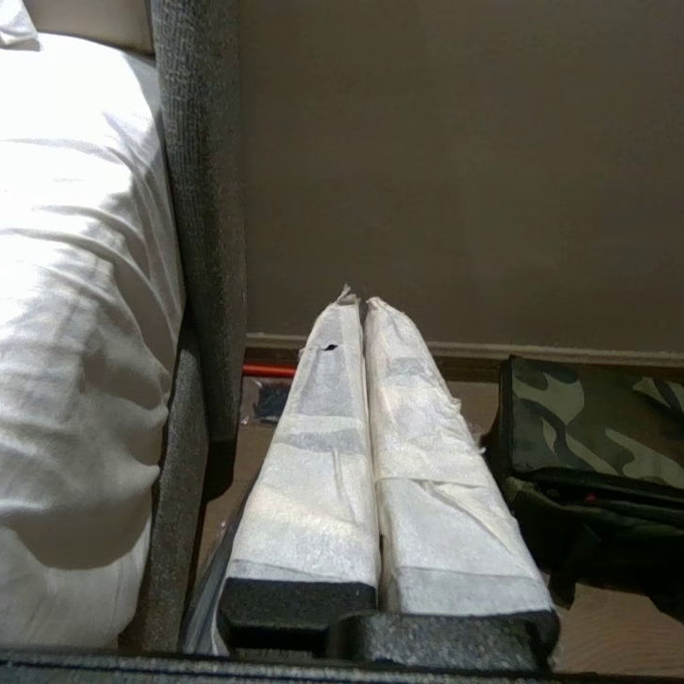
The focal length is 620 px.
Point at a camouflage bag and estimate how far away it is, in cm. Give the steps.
Pixel: (628, 454)
Opposite edges: (613, 586), (651, 378)
Apparent span = √((651 - 613)² + (586 - 378)²) = 211 px
Physical span ≈ 27.9 cm
Distance from the camera = focal length × physical span / apparent span = 620 × 27.9 / 211 = 82.0 cm
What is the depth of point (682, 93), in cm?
73.3
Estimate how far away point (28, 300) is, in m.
0.321
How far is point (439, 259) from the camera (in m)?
0.916
